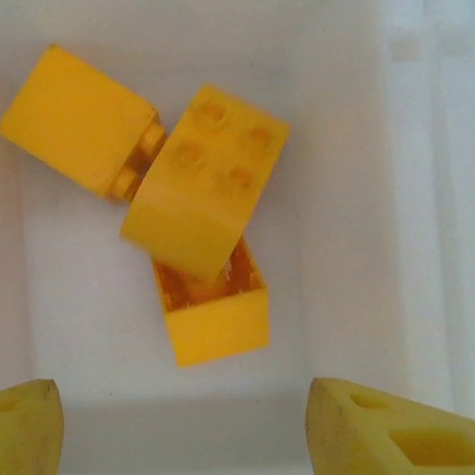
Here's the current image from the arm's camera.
The span of the yellow lego at pixel (71, 116) from edge to edge is 3 cm.
Measured from the camera, the yellow lego at pixel (71, 116) is 14 cm away.
At its longest, the yellow lego at pixel (71, 116) measures roughly 4 cm.
Measured from the camera, the yellow brick at pixel (216, 318) is 15 cm away.
